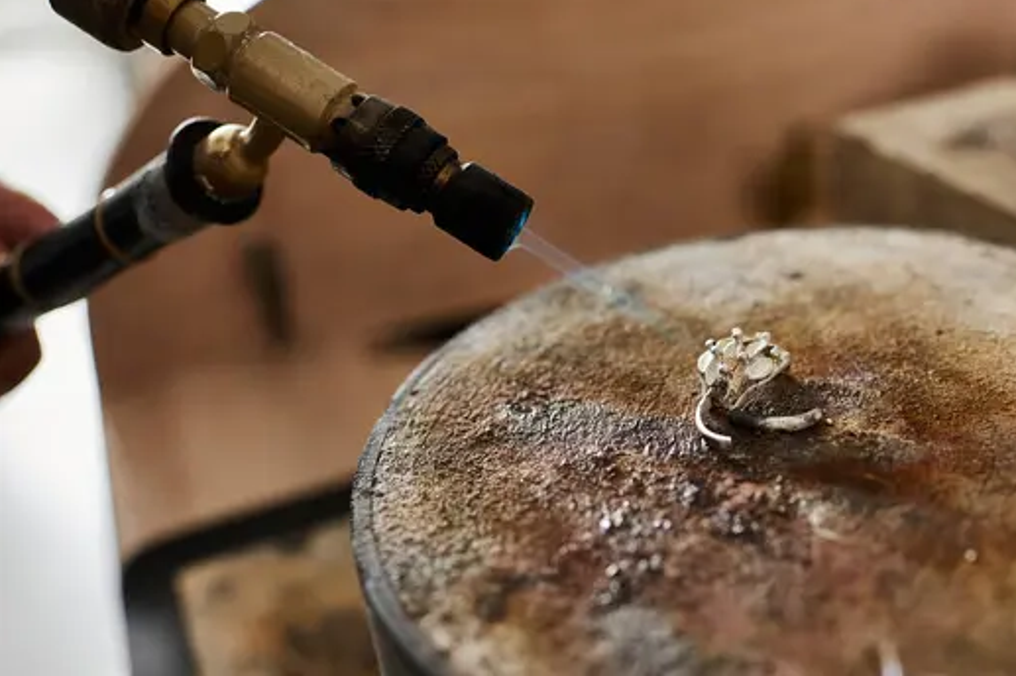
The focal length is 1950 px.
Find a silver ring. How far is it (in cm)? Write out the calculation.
Location: (741, 382)
Endpoints: (704, 348), (798, 431)
Size in pixels = sqrt((798 - 704)^2 + (431 - 348)^2) = 125 px
Actual size: about 2.4 cm
Distance = focal length * actual size / size in pixels = 1950 * 2.4 / 125 = 37.4 cm
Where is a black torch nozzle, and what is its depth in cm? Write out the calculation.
Location: (425, 175)
Endpoints: (335, 120), (519, 232)
Size in pixels = sqrt((519 - 335)^2 + (232 - 120)^2) = 215 px
Actual size: about 4.0 cm
Distance = focal length * actual size / size in pixels = 1950 * 4.0 / 215 = 36.3 cm
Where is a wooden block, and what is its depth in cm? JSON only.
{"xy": [987, 168], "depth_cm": 58.1}
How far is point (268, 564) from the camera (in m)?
0.552
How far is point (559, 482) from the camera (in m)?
0.370
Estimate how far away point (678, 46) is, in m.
0.653
